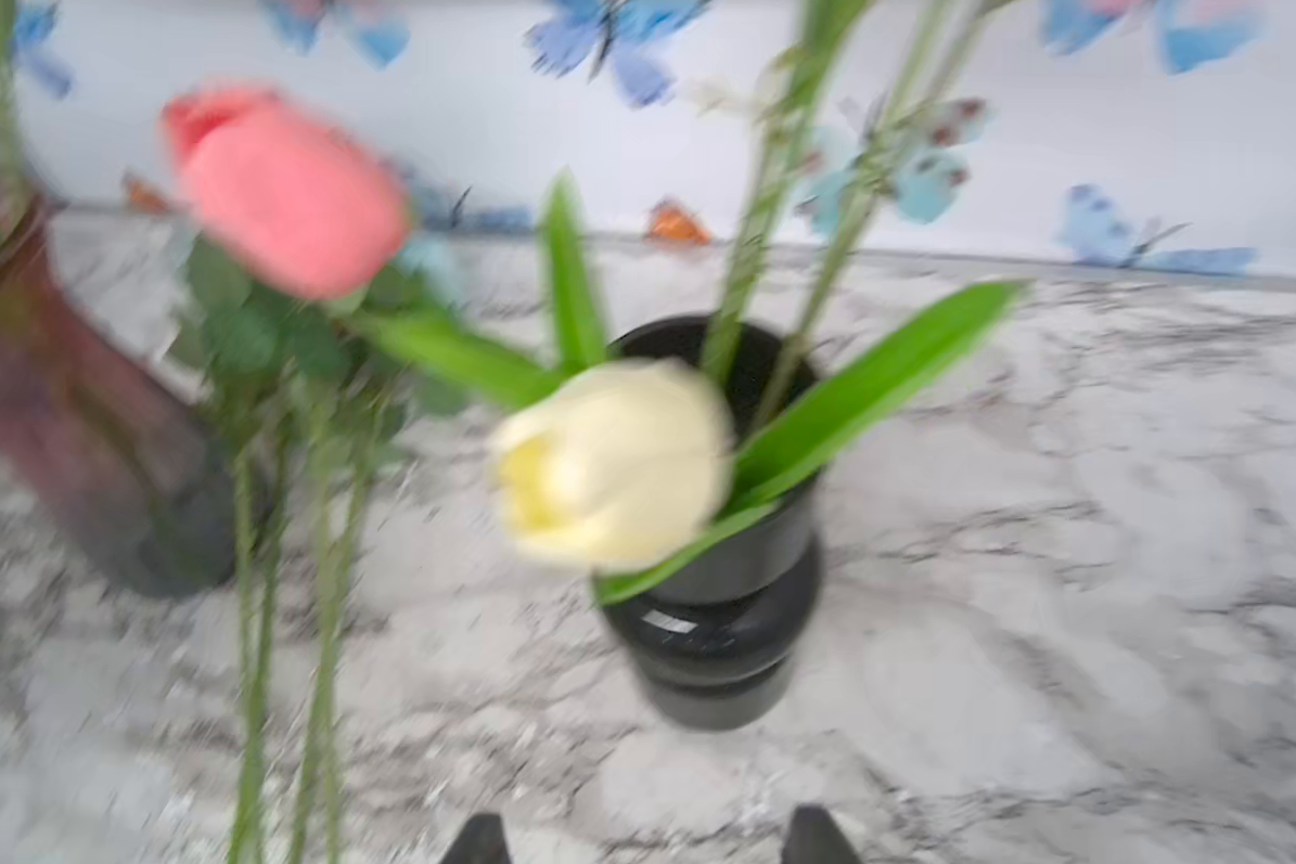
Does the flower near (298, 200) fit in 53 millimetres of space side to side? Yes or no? yes
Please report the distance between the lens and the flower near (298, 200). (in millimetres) The flower near (298, 200) sits about 141 millimetres away.
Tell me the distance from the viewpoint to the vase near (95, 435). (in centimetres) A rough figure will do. Looks like 35 centimetres.
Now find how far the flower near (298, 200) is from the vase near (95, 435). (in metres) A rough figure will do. My estimate is 0.29 metres.
